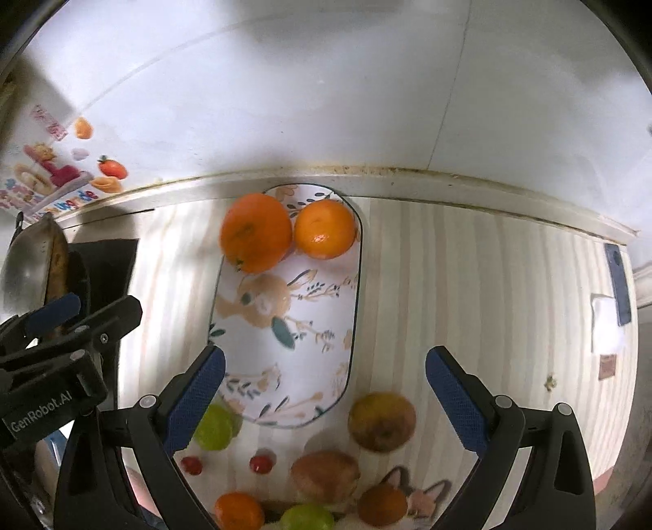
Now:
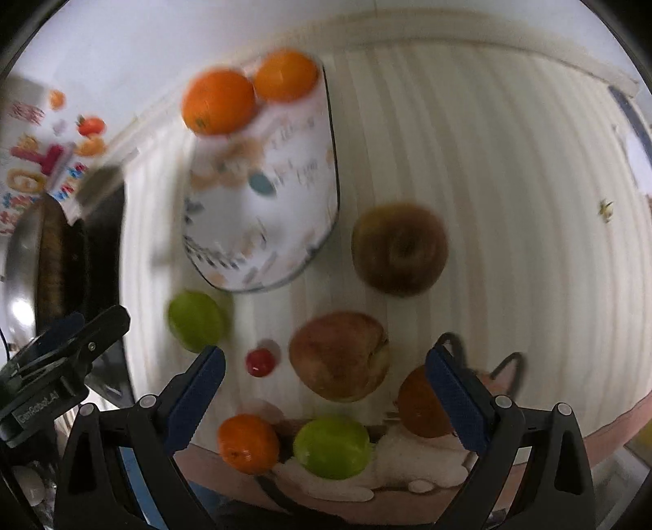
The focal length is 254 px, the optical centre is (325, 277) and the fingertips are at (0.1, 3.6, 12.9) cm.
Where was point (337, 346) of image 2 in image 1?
[328, 479]
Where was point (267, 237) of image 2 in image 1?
[282, 382]
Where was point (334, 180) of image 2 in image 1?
[348, 363]
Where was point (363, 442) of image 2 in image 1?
[330, 522]
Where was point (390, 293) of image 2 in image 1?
[366, 448]
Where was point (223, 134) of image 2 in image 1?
[255, 270]
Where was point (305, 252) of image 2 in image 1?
[313, 410]
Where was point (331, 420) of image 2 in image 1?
[309, 507]
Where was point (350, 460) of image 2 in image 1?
out of view
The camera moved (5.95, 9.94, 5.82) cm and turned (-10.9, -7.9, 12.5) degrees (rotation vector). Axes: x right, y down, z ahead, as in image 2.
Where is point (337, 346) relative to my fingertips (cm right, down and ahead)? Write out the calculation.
In image 1: (328, 479)
Lens distortion: too large to triangulate
Estimated depth: about 14.9 cm
Right of the camera: about 0.7 cm
Down from the camera: about 4.2 cm
From the fingertips = (right, down, depth) - fingertips = (0.7, 4.2, 14.9) - (0.1, 3.6, 12.9) = (0.6, 0.6, 2.0) cm
Is that point where the fingertips would close? no
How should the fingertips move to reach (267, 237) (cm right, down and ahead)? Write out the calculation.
In image 1: (282, 382)
Lens distortion: too large to triangulate
Estimated depth: about 21.4 cm
Right of the camera: about -5.0 cm
Down from the camera: about -3.5 cm
From the fingertips = (right, down, depth) - fingertips = (-5.0, -3.5, 21.4) - (0.1, 3.6, 12.9) = (-5.1, -7.1, 8.5) cm
Is that point where the fingertips would close? no
